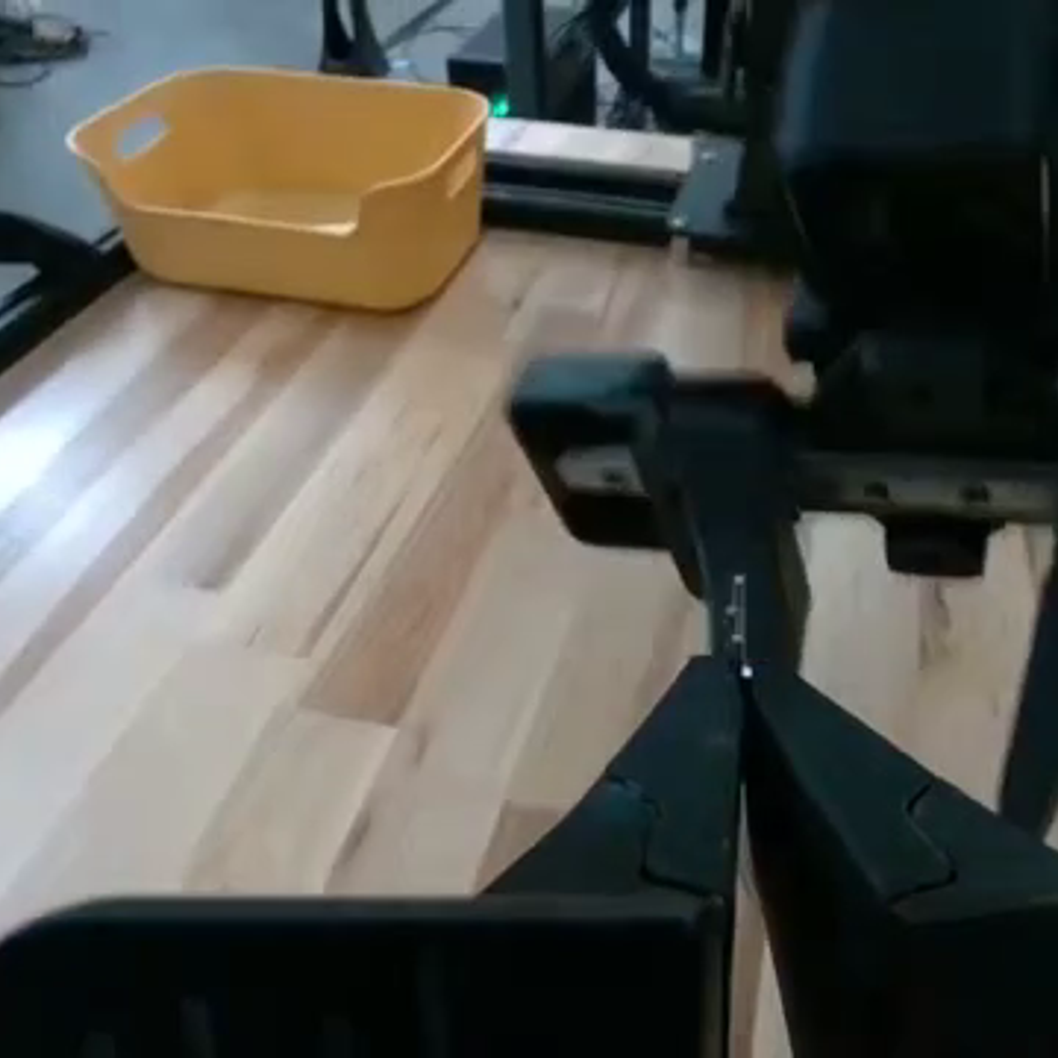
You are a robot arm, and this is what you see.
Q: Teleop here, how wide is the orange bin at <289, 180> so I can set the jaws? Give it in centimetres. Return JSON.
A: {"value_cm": 20.8}
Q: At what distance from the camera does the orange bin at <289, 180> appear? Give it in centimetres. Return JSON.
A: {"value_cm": 61.8}
